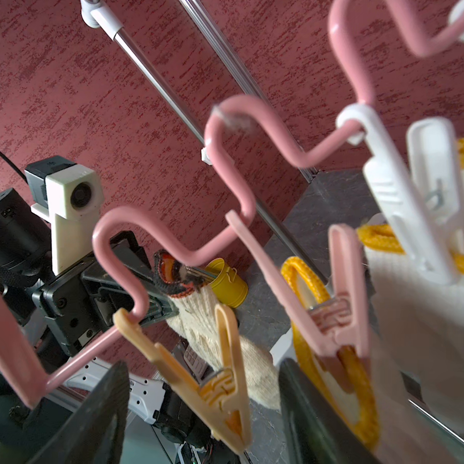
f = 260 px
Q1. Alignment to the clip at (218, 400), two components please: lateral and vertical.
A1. 0.6 cm to the right and 1.3 cm down

